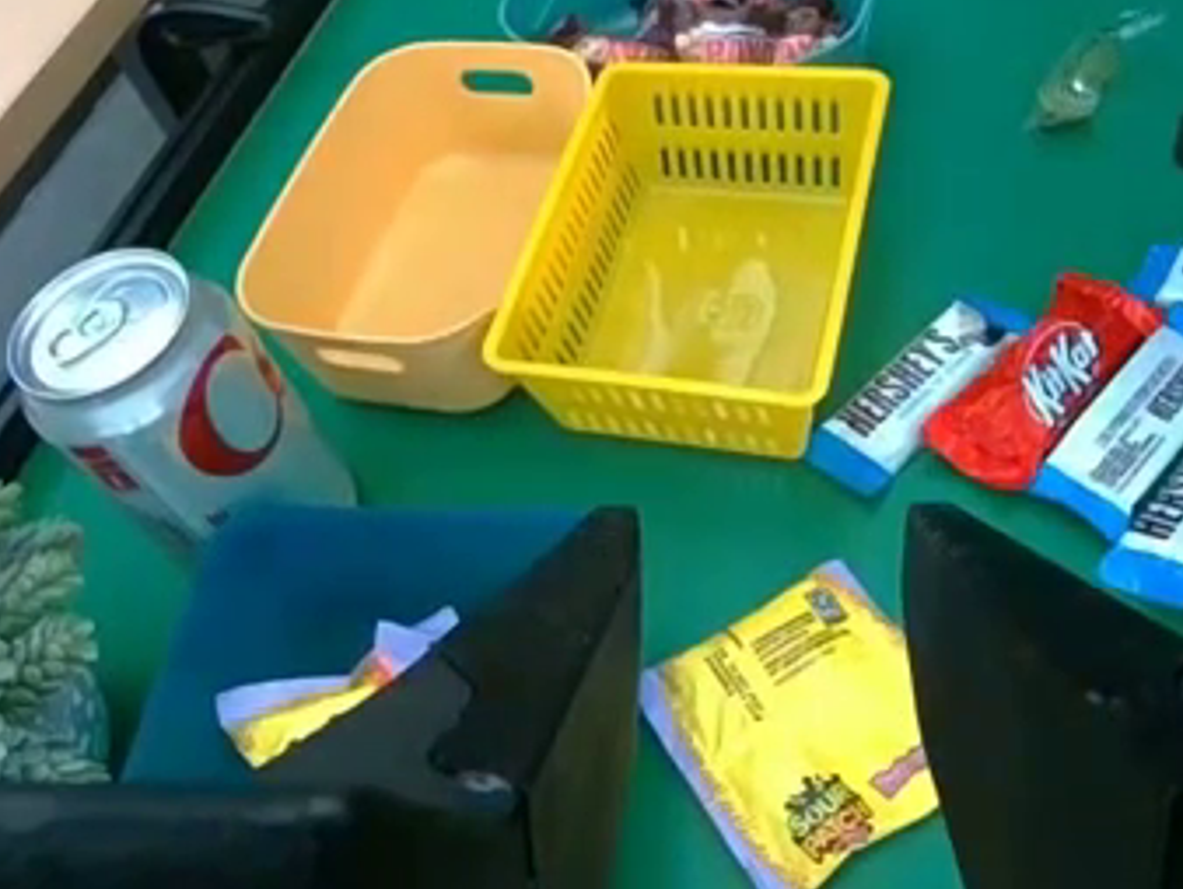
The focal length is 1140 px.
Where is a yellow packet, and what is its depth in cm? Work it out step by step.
Pixel: (775, 705)
Edges: (739, 622), (877, 837)
Size in the image = sqrt((877 - 739)**2 + (837 - 622)**2) = 255 px
Actual size ~ 7.1 cm
Distance = focal length * actual size / size in the image = 1140 * 7.1 / 255 = 31.7 cm
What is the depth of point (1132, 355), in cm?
38.4
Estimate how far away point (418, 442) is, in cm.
42.6
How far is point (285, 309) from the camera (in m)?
0.426
